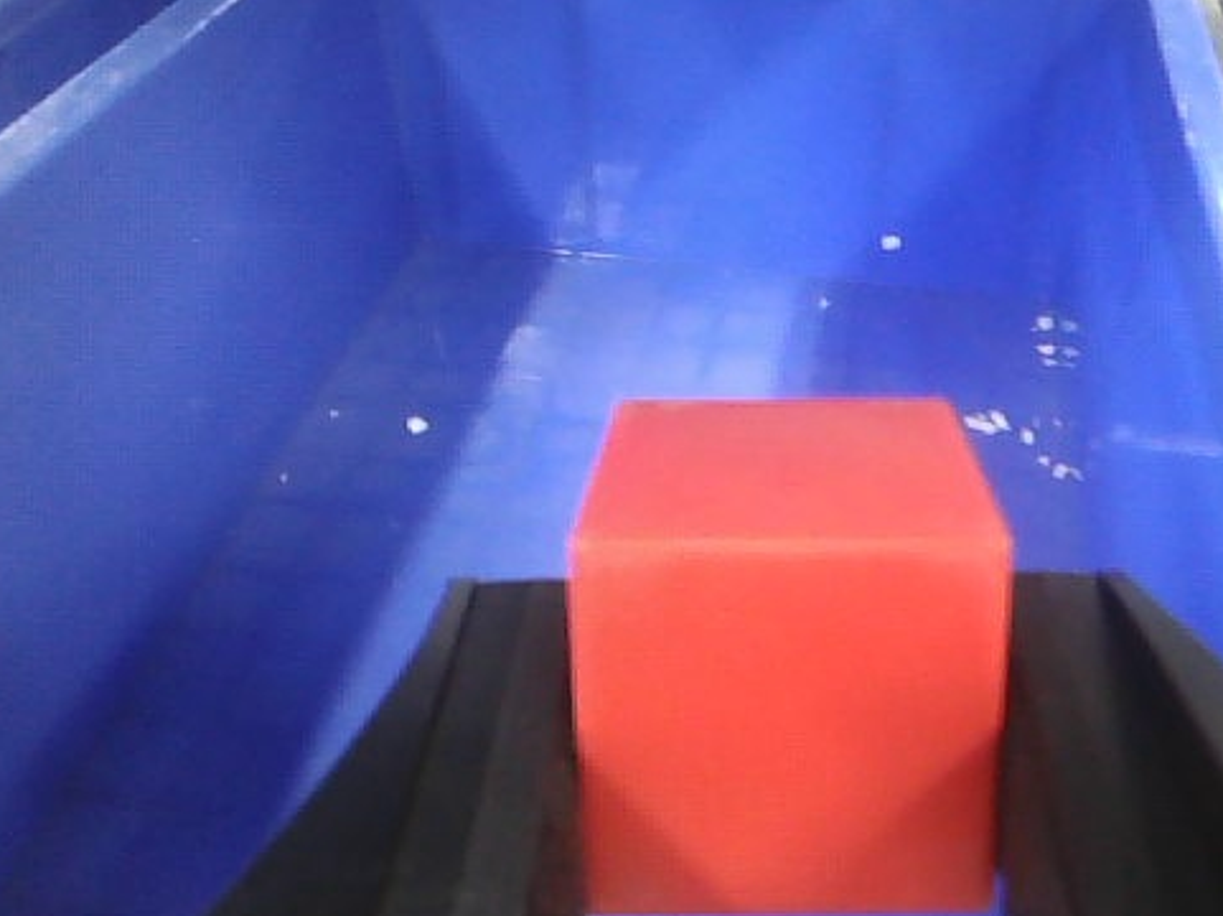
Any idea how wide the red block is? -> 34 millimetres
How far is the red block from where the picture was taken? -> 99 millimetres
